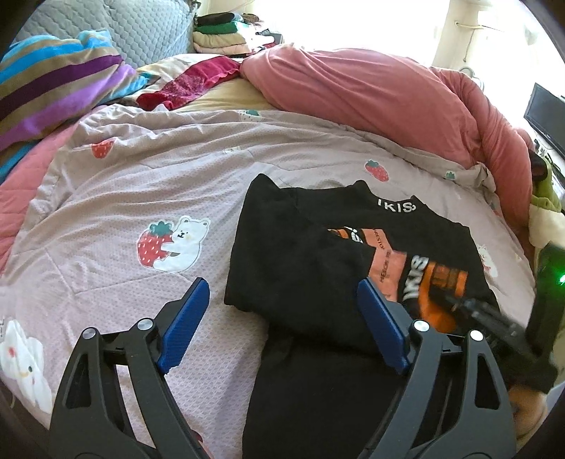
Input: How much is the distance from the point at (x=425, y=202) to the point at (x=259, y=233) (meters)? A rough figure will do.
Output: ~0.38 meters.
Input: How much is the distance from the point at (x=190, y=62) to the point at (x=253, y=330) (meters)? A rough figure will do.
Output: ~0.94 meters.
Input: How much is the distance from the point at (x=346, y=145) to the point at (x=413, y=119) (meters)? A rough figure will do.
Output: ~0.21 meters.
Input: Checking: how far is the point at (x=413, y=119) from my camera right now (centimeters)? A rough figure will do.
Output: ~44 centimeters.
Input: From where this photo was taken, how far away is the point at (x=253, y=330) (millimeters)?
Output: ~177 millimeters.
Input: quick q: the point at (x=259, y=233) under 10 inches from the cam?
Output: Yes.
